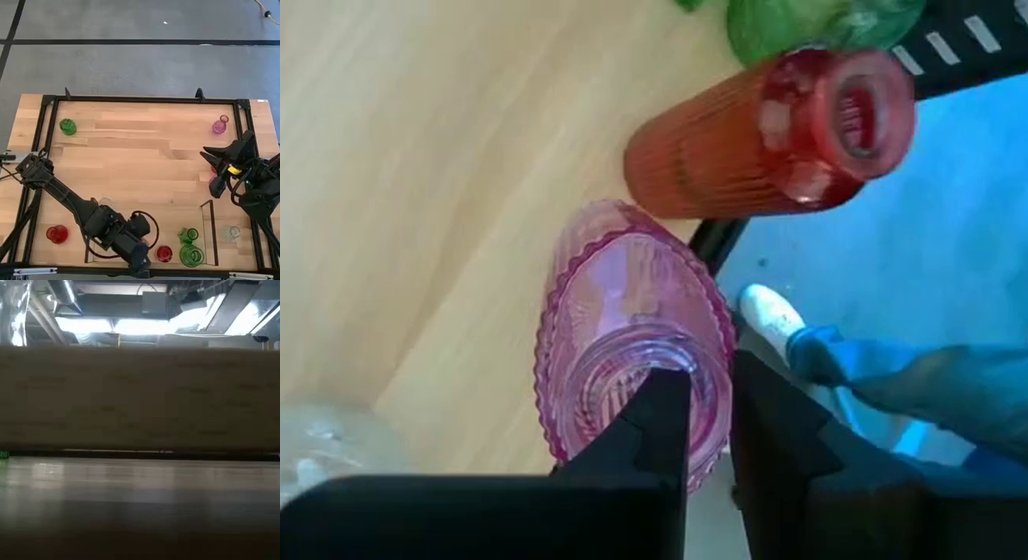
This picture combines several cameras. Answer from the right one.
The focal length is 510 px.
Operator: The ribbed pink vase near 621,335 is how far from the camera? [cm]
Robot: 12.0 cm
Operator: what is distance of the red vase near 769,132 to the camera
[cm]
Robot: 15.2 cm
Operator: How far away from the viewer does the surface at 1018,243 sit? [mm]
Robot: 1700 mm
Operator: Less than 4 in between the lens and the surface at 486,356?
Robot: no
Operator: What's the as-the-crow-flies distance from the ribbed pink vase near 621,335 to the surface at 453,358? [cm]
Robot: 13.6 cm
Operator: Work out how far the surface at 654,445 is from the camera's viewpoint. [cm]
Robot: 6.4 cm
